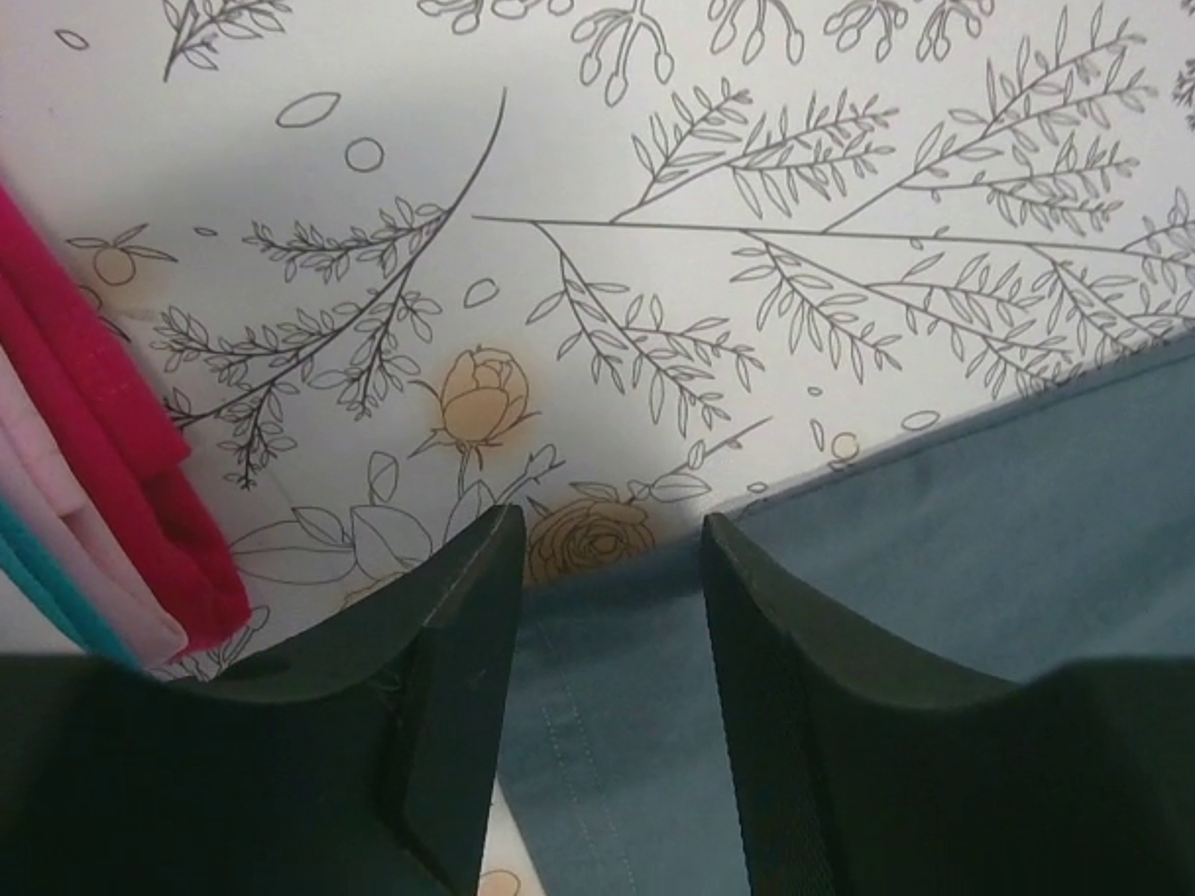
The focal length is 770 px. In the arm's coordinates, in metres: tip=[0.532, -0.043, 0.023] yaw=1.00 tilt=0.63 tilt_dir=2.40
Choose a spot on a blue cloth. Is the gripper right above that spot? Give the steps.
Blue cloth: pixel (1068, 523)
Spot straight below the gripper: (603, 513)
Gap right in the image: about 0.101 m
Gap up in the image: about -0.006 m
Image right, in the arm's axes = (cos(yaw), sin(yaw)) = (cos(1.00), sin(1.00)) = (0.540, 0.841)
Image up, in the arm's axes = (-sin(yaw), cos(yaw)) = (-0.841, 0.540)
Move = gap right * image right + gap up * image up = 0.101 * (0.540, 0.841) + (-0.006) * (-0.841, 0.540) = (0.060, 0.082) m
Goal = tip + move = (0.532, -0.043) + (0.060, 0.082) = (0.592, 0.039) m
Length of the move = sqrt(0.060^2 + 0.082^2) = 0.102 m
Lined up (within 0.02 m)? 0.102 >= 0.02, so no
